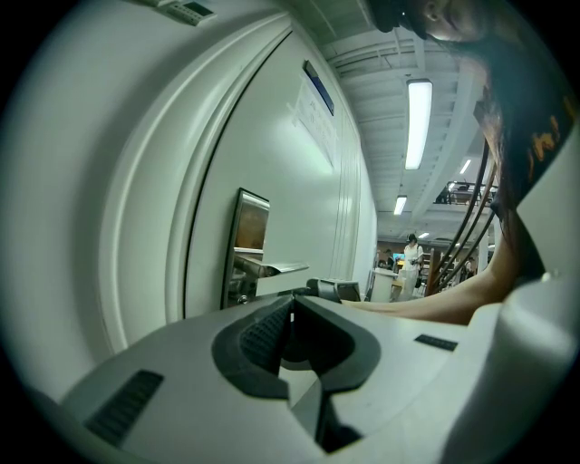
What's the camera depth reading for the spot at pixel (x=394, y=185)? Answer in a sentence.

From the lens, the spot at pixel (x=394, y=185) is about 229.8 cm away.

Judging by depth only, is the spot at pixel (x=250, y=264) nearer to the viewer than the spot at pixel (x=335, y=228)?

Yes.

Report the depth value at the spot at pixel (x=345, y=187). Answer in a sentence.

The spot at pixel (x=345, y=187) lies at roughly 70.8 cm from the camera.

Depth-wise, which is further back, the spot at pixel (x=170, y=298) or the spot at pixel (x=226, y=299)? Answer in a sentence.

Of the spot at pixel (x=170, y=298) and the spot at pixel (x=226, y=299), the camera is farther from the spot at pixel (x=226, y=299).

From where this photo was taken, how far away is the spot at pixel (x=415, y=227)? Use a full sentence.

The camera's distance to the spot at pixel (x=415, y=227) comes out to 367.8 cm.

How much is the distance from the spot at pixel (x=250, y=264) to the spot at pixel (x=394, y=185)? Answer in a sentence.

The segment joining the spot at pixel (x=250, y=264) and the spot at pixel (x=394, y=185) has a length of 315.0 cm.

